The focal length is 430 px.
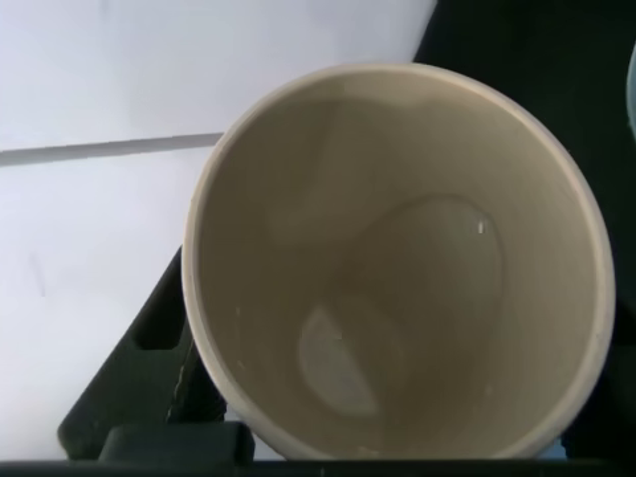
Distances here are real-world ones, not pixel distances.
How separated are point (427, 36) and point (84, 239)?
24.5 centimetres

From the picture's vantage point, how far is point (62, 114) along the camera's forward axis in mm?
217

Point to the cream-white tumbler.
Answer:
(396, 252)

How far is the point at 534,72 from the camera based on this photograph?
21.2cm

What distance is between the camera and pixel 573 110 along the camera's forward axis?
0.667 feet

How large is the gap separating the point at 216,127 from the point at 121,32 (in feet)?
0.218

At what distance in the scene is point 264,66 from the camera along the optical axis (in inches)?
9.32

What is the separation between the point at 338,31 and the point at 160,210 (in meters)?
0.152

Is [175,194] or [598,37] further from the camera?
[175,194]

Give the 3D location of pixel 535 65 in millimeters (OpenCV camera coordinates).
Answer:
(110, -88, 211)

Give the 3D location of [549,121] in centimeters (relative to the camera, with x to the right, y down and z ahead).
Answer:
(11.8, -6.0, 21.3)

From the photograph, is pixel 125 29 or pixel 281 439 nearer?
pixel 281 439

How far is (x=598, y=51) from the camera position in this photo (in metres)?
0.189

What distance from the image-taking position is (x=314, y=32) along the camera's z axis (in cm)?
23.6

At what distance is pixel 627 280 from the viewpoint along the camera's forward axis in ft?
0.668

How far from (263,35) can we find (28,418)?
0.364 m

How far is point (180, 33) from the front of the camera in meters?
0.212

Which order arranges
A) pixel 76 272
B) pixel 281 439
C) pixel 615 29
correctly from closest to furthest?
pixel 281 439 < pixel 615 29 < pixel 76 272
